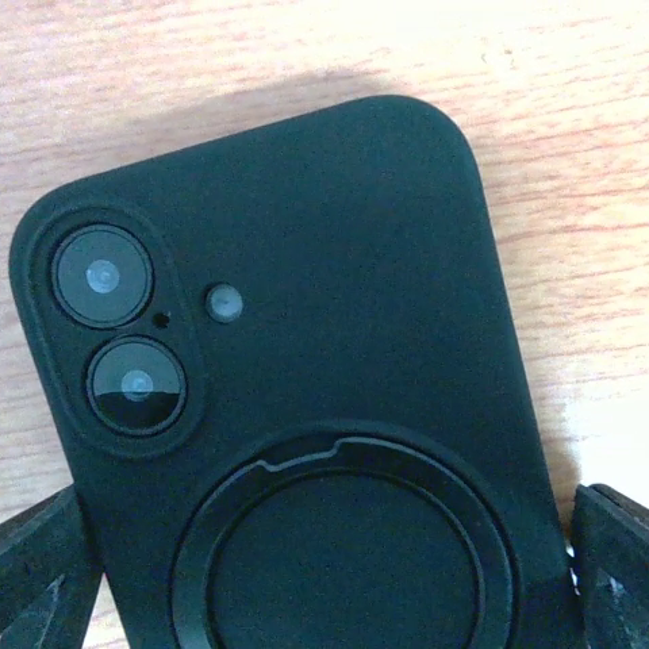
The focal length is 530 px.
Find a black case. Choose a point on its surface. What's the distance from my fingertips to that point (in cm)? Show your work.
Where the fingertips would meet: at (334, 519), depth ~ 9.5 cm
Black case: at (345, 490), depth ~ 8.0 cm
Ahead = object depth - fingertip depth = 8.0 - 9.5 = -1.5 cm
Right of the fingertips ~ 0.1 cm
Down from the fingertips ~ -1.0 cm
Total distance = sqrt(ahead**2 + right**2 + down**2) = sqrt((-1.5)**2 + 0.1**2 + (-1.0)**2) = 1.8 cm
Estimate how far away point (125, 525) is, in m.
0.084
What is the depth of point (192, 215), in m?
0.079
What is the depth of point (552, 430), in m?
0.094
